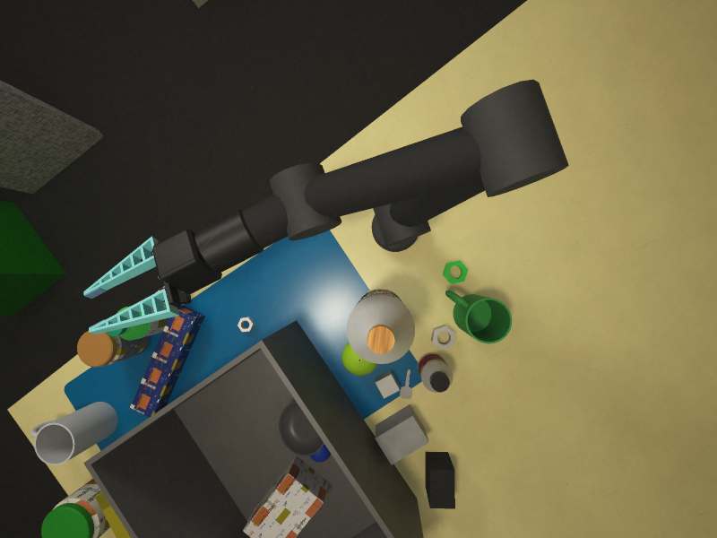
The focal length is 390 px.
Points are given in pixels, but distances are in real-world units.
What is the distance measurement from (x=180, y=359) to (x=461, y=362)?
52.0cm

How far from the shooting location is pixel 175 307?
456mm

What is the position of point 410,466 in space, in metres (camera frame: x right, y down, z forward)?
(0.098, 0.368, 0.731)

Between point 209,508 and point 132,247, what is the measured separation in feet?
4.400

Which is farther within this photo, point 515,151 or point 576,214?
point 576,214

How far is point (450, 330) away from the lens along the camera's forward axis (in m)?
0.709

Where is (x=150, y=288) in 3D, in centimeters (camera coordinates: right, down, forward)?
(-89.5, 8.3, 168.6)

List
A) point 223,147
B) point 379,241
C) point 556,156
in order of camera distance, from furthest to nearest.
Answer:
point 223,147, point 379,241, point 556,156

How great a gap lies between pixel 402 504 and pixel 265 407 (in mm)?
295

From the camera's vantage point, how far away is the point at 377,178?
0.383 m

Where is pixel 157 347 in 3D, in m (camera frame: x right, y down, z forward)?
(-0.368, 0.144, 0.719)

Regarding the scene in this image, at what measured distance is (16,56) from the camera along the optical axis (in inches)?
68.04

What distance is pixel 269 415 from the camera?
74.3 cm

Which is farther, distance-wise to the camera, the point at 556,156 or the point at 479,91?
the point at 479,91

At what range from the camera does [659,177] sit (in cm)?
71.1

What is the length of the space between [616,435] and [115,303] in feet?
5.951

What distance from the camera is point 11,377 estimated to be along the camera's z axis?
1.717 metres

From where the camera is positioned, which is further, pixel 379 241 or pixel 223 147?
pixel 223 147

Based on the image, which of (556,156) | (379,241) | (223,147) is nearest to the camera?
(556,156)

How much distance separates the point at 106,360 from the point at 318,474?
42.3 cm

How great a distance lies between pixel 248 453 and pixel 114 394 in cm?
28.7

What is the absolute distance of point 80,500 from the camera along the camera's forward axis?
65.1 centimetres

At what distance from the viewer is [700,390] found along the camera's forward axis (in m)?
0.704
